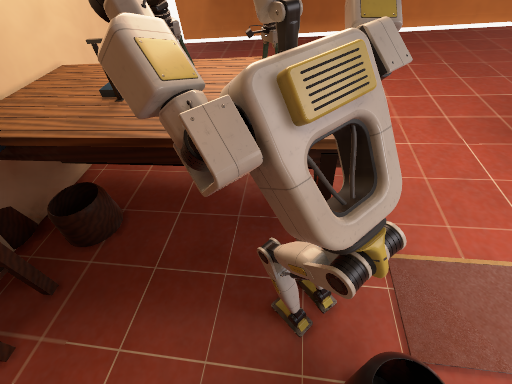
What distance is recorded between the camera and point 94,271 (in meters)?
1.73

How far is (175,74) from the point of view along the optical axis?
0.52 m

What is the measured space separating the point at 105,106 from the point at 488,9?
251.38 inches

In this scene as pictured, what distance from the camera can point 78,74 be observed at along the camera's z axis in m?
2.03

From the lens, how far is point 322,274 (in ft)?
2.57

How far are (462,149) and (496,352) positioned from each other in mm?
1705

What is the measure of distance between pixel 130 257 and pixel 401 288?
1718mm

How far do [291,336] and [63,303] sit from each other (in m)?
1.39

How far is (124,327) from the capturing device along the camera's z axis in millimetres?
1461

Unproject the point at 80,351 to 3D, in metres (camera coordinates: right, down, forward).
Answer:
(-0.941, 0.855, 1.392)

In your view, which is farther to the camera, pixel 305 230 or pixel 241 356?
pixel 241 356

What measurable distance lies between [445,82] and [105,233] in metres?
4.03

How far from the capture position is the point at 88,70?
207.4 cm

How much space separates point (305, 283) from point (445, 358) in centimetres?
71.6

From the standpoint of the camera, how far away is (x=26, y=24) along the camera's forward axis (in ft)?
6.34

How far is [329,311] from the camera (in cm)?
143.0

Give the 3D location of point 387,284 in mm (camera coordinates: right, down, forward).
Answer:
(764, 538, 1508)

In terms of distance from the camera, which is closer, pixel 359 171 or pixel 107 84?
pixel 359 171

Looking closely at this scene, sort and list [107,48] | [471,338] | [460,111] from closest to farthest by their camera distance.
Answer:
[107,48], [471,338], [460,111]

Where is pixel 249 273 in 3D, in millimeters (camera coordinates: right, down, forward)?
(-41, 511, 1629)

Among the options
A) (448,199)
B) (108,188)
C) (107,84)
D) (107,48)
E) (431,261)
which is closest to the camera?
(107,48)

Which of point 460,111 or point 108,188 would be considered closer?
point 108,188

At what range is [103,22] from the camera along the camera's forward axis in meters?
2.68
